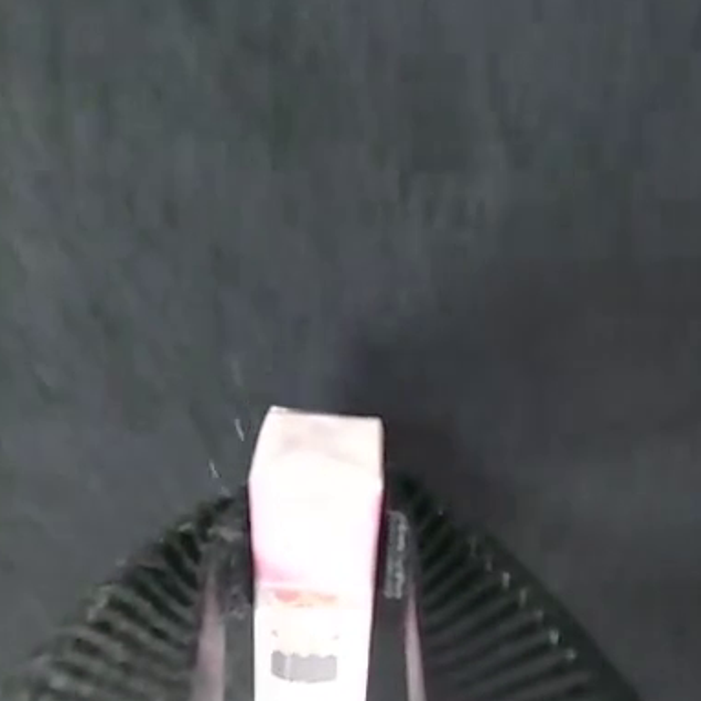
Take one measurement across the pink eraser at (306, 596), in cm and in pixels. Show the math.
Physical span ~ 1.7 cm
Edge pixels: (254, 592), (373, 602)
Span in pixels = sqrt((373 - 254)**2 + (602 - 592)**2) = 119 px
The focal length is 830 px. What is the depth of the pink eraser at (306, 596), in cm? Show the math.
Depth = focal length * physical span / span in pixels = 830 * 1.7 / 119 = 11.9 cm
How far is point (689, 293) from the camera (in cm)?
11.8
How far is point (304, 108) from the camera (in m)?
0.109
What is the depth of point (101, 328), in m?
0.129
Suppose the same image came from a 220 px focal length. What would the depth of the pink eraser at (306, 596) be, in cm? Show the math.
Depth = focal length * physical span / span in pixels = 220 * 1.7 / 119 = 3.1 cm
